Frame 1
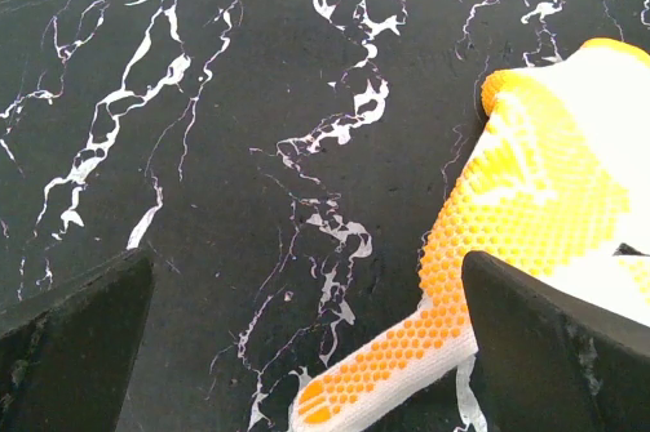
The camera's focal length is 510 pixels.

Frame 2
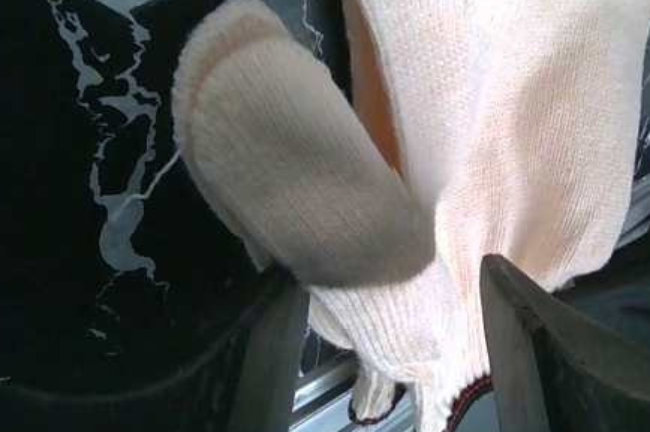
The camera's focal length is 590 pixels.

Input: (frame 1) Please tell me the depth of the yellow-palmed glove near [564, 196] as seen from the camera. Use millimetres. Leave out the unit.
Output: 178
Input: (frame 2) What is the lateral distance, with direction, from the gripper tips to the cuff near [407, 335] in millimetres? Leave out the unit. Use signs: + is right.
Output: 4
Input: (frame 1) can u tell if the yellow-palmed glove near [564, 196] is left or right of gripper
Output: right
